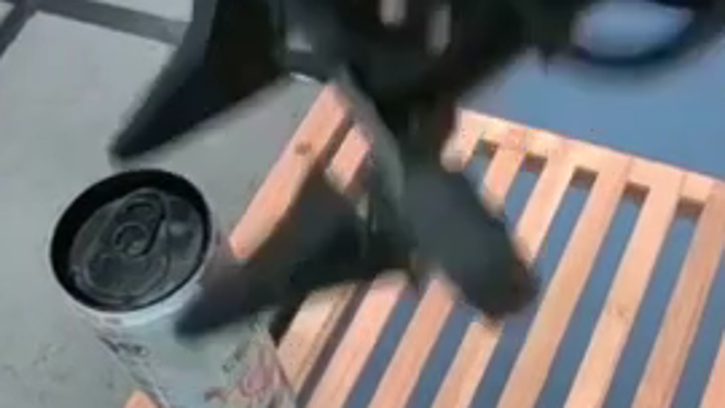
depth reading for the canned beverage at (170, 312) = 0.29 metres.
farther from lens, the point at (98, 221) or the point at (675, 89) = The point at (675, 89).
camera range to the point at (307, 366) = 0.43 metres.
